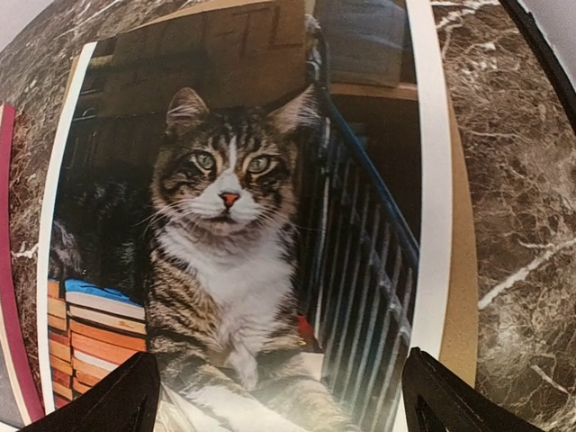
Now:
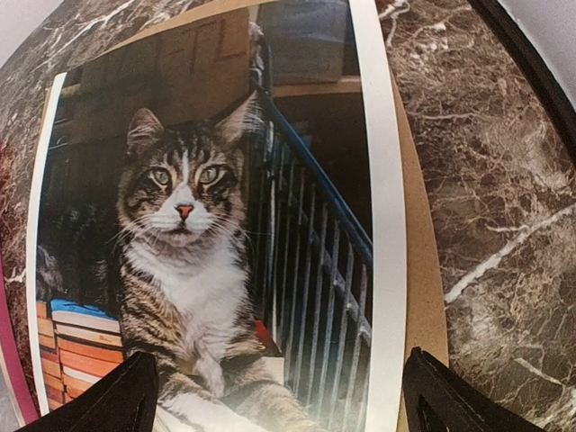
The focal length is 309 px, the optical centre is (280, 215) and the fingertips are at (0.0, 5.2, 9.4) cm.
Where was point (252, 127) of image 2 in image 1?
[307, 121]
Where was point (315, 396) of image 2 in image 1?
[350, 393]
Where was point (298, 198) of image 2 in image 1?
[351, 197]
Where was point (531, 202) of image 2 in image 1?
[558, 222]
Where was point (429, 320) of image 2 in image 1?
[464, 325]
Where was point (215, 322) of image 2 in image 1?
[254, 315]
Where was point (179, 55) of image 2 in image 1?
[228, 37]
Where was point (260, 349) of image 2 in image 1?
[300, 344]
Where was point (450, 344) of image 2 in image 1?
[478, 348]
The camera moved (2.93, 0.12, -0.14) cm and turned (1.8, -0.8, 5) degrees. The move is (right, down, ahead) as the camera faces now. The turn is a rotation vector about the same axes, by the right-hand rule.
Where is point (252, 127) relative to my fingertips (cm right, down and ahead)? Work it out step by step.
In image 1: (307, 121)
Lens distortion: small
With the camera's turn undone = (307, 121) rotated by (-1.8, 0.8, -5) degrees = (303, 129)
Shift in x = 303 - 252 = 51 px
Pixels from centre = 303 - 280 = 23 px
Depth = (focal length * move right - pixels from centre * move ahead) / shift = (309 * 2.93 - 23 * (-0.14)) / 51 = (905.37 - (-3.22)) / 51 = 908.59 / 51 = 17.8 cm
Right of the camera ~ -1.7 cm
Down from the camera ~ -5.3 cm
Offset = (right, down, depth) - fingertips = (-1.7, -5.3, 17.8) - (0.0, 5.2, 9.4) = (-1.7, -10.5, 8.4) cm
Between the fingers? no
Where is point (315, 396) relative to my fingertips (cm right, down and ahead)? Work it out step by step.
In image 1: (350, 393)
Lens distortion: too large to triangulate
Estimated depth ~ 14.0 cm
Right of the camera ~ 1.8 cm
Down from the camera ~ 9.3 cm
Offset = (right, down, depth) - fingertips = (1.8, 9.3, 14.0) - (0.0, 5.2, 9.4) = (1.8, 4.1, 4.6) cm
Between the fingers? no
